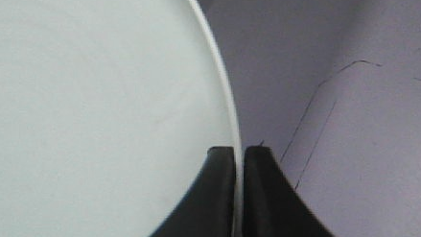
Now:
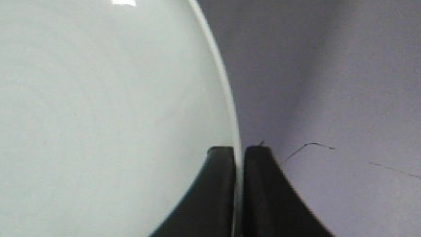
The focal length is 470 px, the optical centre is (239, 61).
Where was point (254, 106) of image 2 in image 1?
[308, 29]
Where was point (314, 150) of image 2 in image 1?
[362, 66]
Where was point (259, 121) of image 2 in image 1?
[312, 42]
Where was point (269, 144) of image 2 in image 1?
[322, 60]
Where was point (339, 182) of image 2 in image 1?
[386, 92]
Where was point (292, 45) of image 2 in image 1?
out of view
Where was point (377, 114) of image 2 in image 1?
out of view
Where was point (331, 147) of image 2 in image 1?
[378, 64]
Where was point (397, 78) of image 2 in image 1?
out of view
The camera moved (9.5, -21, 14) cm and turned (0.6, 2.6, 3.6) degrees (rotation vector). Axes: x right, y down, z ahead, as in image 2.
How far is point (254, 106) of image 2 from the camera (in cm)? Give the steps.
Same point in image 1: (308, 29)
Lens distortion: small
Corrected for the turn = (308, 29) rotated by (-0.6, -2.6, -3.6) degrees = (284, 31)
Parallax in y = 31 − 106 = -75 px
Pixels from centre = 31 − 61 = -30 px
Depth = (focal length × move down − pixels from centre × move ahead) ÷ parallax = (470 × (-21) − (-30) × 14) ÷ (-75) = (-9870 − (-420)) ÷ (-75) = -9450 ÷ (-75) = 126.0 cm
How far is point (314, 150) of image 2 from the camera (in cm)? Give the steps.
Same point in image 1: (362, 66)
Lens distortion: small
Corrected for the turn = (362, 66) rotated by (-0.6, -2.6, -3.6) degrees = (340, 64)
Parallax in y = 64 − 150 = -86 px
Pixels from centre = 64 − 61 = 3 px
Depth = (focal length × move down − pixels from centre × move ahead) ÷ parallax = (470 × (-21) − 3 × 14) ÷ (-86) = (-9870 − 42) ÷ (-86) = -9912 ÷ (-86) = 115.3 cm
